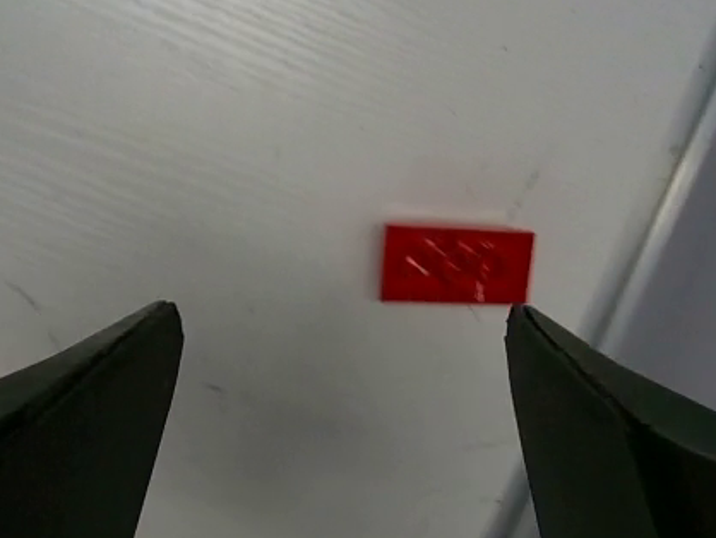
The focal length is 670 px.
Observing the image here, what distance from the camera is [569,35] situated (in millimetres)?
284

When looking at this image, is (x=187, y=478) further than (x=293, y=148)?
Yes

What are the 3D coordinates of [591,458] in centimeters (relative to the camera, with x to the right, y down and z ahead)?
(3.2, 2.6, 9.3)

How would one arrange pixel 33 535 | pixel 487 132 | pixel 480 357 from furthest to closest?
1. pixel 480 357
2. pixel 487 132
3. pixel 33 535

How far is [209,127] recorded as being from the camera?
10.42 inches

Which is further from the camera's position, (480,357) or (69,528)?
(480,357)

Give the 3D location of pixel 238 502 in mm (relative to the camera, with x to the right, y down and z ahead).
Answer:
(-53, 103, 301)

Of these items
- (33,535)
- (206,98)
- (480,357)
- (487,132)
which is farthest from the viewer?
(480,357)

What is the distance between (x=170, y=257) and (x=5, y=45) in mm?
99

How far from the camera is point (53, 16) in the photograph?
0.246 metres

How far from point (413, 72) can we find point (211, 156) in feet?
0.294

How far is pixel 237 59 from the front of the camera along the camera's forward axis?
26.1 cm

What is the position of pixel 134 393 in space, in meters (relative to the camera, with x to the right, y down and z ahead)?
(-0.041, 0.023, 0.123)

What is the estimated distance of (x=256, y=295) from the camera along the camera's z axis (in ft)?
0.927

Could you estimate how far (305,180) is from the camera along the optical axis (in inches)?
10.88

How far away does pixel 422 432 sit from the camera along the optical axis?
1.019ft

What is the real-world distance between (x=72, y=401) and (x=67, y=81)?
19.1 centimetres

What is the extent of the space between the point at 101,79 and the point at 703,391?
0.293m

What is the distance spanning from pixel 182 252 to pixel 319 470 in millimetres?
115

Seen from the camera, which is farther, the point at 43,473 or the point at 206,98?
the point at 206,98

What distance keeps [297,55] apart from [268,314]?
107 millimetres

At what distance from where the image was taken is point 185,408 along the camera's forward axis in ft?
0.942

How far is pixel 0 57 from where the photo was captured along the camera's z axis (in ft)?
0.806
